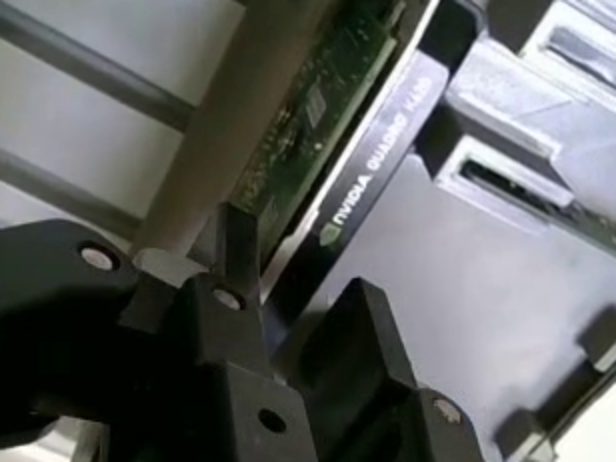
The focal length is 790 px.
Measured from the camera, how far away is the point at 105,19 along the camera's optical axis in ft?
0.700

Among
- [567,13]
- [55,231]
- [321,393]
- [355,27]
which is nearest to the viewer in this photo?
[55,231]

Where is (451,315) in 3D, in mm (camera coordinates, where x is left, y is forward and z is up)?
(-45, 252, -27)

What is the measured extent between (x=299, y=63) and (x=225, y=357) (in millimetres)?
115

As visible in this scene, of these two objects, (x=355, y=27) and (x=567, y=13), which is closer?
(x=355, y=27)

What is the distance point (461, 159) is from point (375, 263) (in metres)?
0.051

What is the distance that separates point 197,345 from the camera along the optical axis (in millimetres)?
98

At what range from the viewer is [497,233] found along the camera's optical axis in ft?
0.789

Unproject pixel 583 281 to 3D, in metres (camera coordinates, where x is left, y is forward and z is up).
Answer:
(-0.085, 0.249, -0.016)

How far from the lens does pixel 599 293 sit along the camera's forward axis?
0.822 feet

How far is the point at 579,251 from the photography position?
0.244 m

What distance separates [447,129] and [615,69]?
4.2 cm

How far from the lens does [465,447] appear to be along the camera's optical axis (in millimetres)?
112

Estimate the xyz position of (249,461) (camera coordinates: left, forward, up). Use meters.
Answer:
(0.006, 0.078, -0.023)

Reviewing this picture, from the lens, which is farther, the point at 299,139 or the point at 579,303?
the point at 579,303

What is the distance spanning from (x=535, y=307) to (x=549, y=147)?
0.175ft

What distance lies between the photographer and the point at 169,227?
9.29 inches

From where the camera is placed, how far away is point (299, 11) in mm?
210

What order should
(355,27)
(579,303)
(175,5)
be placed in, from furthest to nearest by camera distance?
(579,303) > (175,5) > (355,27)

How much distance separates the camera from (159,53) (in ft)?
0.716

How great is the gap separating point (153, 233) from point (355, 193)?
4.02 inches

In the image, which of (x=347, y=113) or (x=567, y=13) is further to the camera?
(x=567, y=13)

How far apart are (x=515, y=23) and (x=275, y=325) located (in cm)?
9.9
